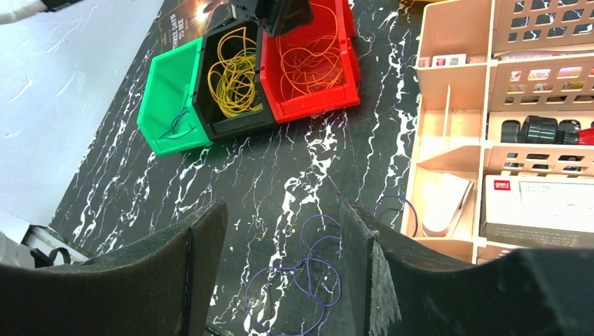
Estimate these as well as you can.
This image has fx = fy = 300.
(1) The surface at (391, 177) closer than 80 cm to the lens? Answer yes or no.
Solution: Yes.
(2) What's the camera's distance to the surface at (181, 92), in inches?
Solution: ~23.0 in.
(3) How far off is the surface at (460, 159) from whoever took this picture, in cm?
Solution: ~27.4 cm.
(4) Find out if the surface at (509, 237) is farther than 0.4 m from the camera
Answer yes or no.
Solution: No.
